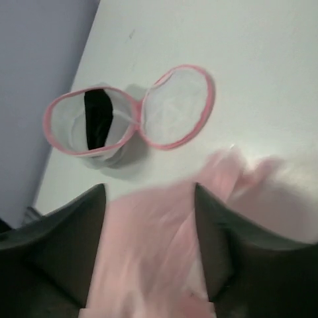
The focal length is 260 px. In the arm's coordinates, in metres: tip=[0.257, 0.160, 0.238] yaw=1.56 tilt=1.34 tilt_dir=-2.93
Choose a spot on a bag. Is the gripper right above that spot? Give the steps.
Bag: pixel (64, 126)
Where the gripper would land: (287, 225)
Error right in the image ≈ -0.339 m
Error up in the image ≈ 0.203 m
Image right, in the arm's axes = (cos(yaw), sin(yaw)) = (cos(1.56), sin(1.56)) = (0.011, 1.000)
Image up, in the arm's axes = (-sin(yaw), cos(yaw)) = (-1.000, 0.011)
Move = error right · image right + error up · image up = -0.339 · (0.011, 1.000) + 0.203 · (-1.000, 0.011) = (-0.207, -0.337) m
Target = tip + move = (0.257, 0.160) + (-0.207, -0.337) = (0.050, -0.177) m
Length of the move = √((-0.207)² + (-0.337)²) = 0.395 m
Lined up (within 0.02 m)? 0.395 ≥ 0.02, so no
